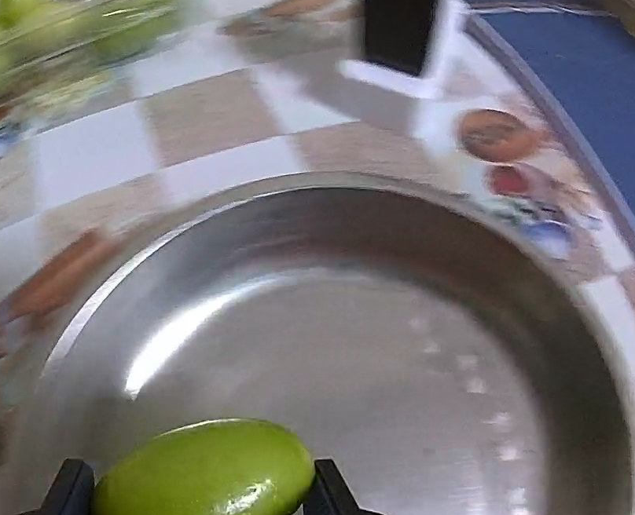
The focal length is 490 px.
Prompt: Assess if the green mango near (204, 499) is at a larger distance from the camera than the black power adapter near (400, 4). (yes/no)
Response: No

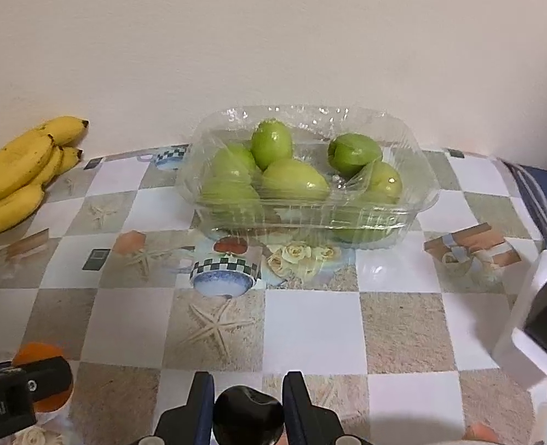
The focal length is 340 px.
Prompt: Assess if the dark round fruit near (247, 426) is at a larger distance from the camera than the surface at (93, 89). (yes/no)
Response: No

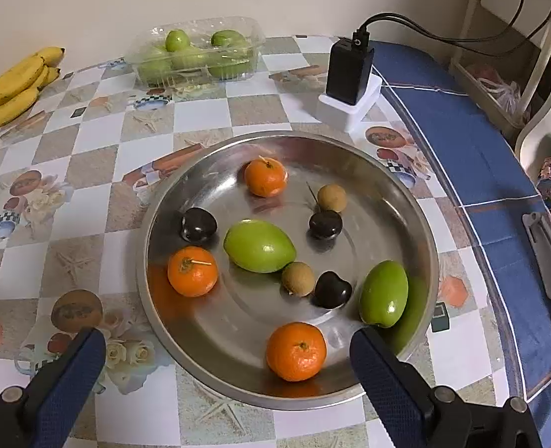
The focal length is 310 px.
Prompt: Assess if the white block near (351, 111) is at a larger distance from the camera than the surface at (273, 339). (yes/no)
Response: Yes

